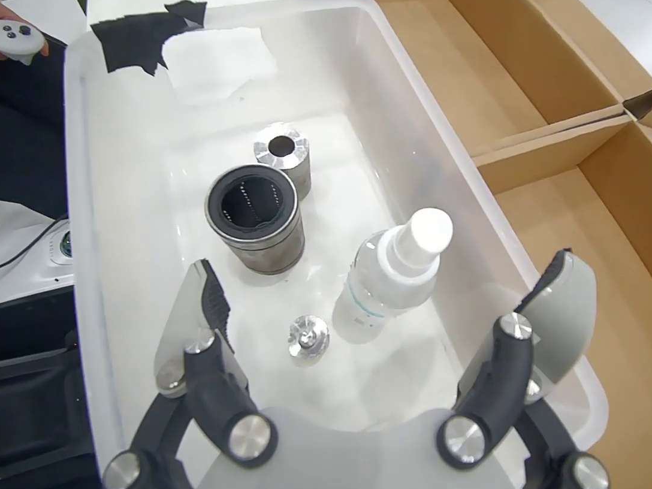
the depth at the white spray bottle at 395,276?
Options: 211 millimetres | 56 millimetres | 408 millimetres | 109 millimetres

109 millimetres

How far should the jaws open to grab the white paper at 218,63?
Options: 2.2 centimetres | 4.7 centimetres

4.7 centimetres

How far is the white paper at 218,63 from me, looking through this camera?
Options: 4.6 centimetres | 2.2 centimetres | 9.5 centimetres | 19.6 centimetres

19.6 centimetres

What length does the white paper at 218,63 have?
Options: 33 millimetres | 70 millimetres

70 millimetres

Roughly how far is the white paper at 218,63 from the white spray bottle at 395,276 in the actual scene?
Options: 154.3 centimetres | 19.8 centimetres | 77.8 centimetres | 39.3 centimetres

19.8 centimetres

